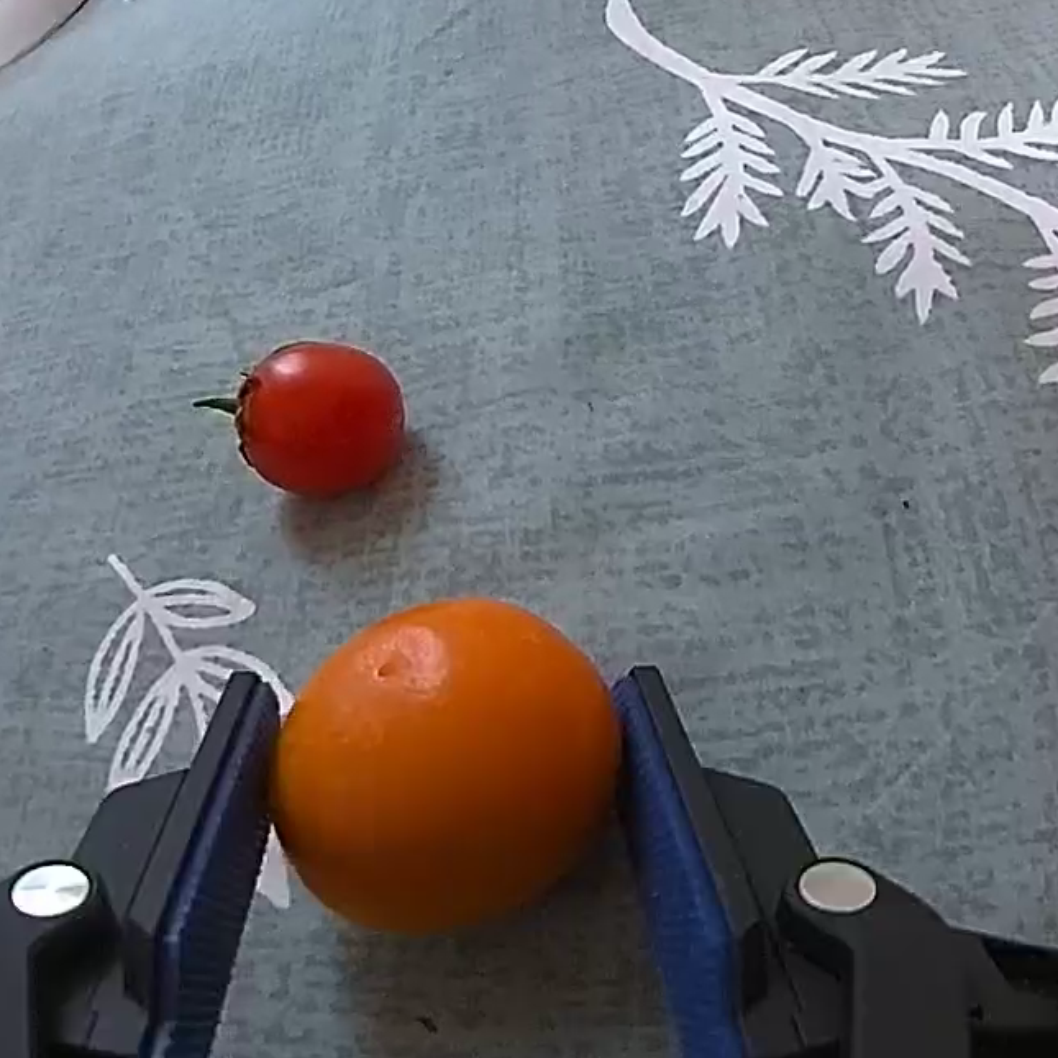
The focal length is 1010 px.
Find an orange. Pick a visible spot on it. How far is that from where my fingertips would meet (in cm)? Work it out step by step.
Where the fingertips would meet: pixel (451, 716), depth ≈ 12.9 cm
Orange: pixel (448, 760), depth ≈ 9.7 cm
Forward = object depth - fingertip depth = 9.7 - 12.9 = -3.2 cm
Right of the fingertips ≈ -0.1 cm
Down from the fingertips ≈ -0.4 cm
Distance = √(forward² + right² + down²) = √((-3.2)² + (-0.1)² + (-0.4)²) = 3.2 cm
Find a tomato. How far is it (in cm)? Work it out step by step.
Location: (320, 419)
Edges: (253, 466), (388, 371)
Apparent size = √((388 - 253)² + (466 - 371)²) = 165 px
True size ≈ 2.8 cm
Depth = focal length · true size / apparent size = 1010 · 2.8 / 165 = 17.1 cm
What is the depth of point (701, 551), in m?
0.144
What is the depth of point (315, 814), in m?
0.100
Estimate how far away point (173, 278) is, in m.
0.237
